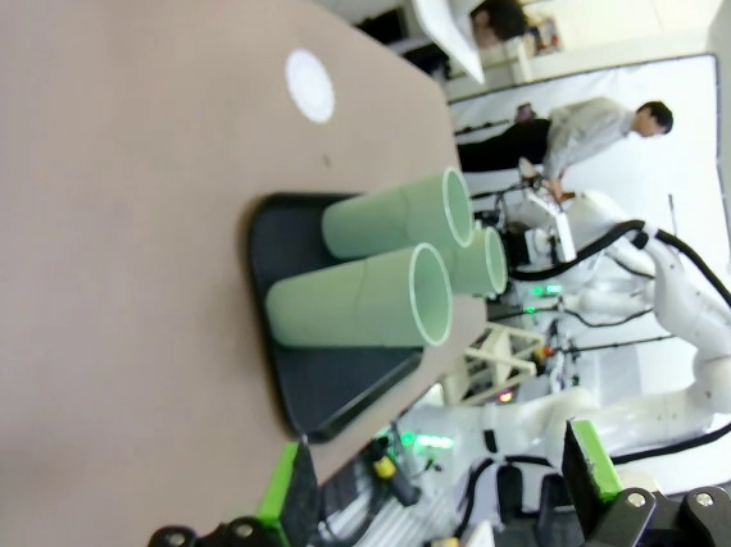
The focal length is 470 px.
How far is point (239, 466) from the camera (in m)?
0.371
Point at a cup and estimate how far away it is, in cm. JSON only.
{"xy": [387, 300], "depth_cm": 36.4}
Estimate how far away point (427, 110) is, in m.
0.938
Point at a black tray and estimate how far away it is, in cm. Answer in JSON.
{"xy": [327, 384], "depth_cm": 50.5}
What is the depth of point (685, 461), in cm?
317.6
